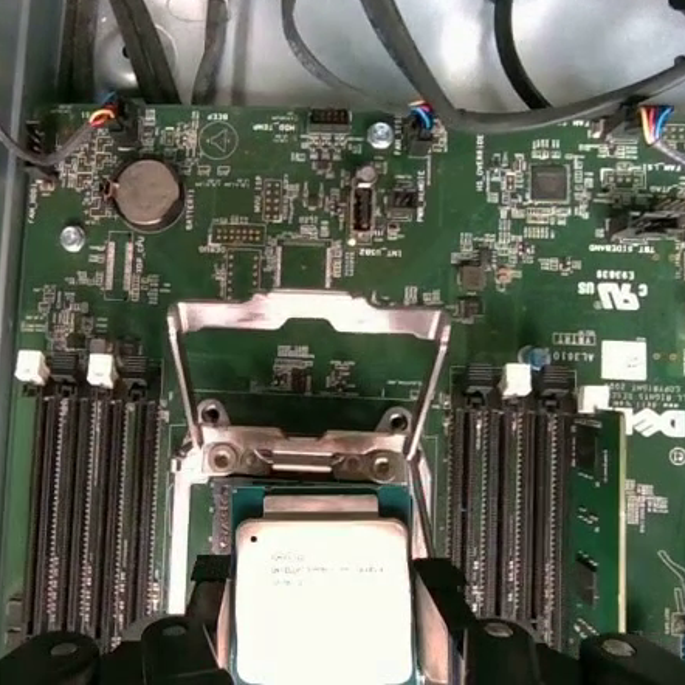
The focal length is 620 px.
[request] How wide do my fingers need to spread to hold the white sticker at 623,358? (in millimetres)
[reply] 13 millimetres
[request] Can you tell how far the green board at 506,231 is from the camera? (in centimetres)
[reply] 18.6 centimetres
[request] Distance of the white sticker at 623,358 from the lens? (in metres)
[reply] 0.181 metres
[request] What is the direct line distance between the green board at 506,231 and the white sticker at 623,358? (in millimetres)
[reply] 51 millimetres
